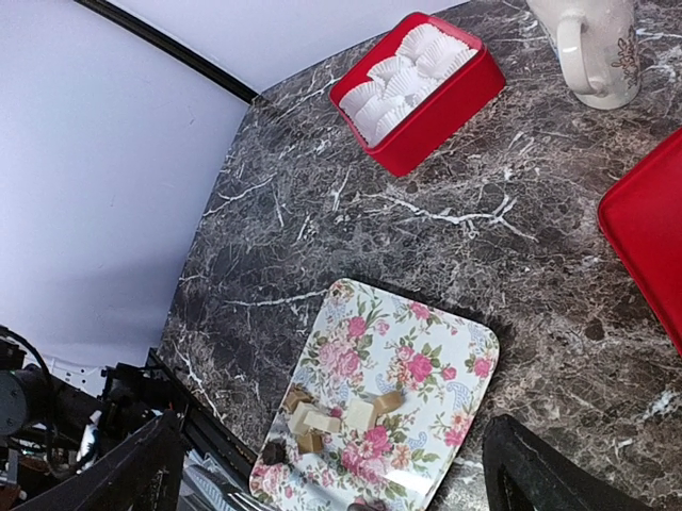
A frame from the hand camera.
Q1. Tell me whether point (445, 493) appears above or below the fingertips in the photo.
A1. below

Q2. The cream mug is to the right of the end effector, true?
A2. yes

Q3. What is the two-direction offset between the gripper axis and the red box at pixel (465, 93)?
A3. 14.1 centimetres right; 9.5 centimetres up

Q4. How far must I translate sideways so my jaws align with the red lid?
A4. 24.1 centimetres right

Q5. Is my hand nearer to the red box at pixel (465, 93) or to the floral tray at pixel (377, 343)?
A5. the floral tray

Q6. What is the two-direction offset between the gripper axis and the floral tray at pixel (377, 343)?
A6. 4.5 centimetres right; 14.5 centimetres down

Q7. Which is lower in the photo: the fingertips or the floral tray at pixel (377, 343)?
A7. the fingertips

